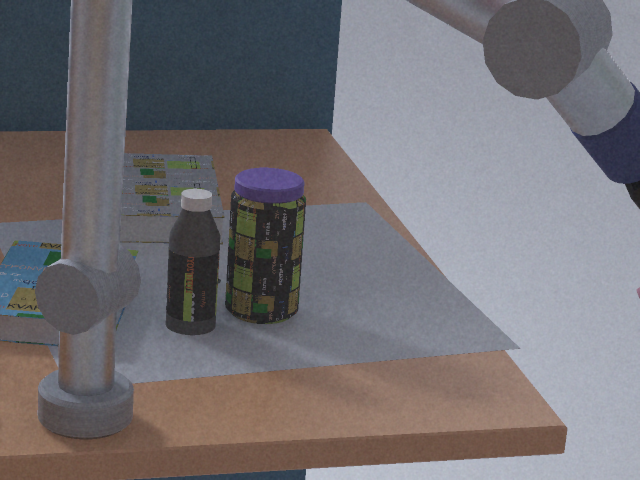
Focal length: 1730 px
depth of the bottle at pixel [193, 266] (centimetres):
169
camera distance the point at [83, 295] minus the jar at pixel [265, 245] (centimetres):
-27
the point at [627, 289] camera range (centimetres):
392
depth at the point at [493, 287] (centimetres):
387
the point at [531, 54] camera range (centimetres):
106
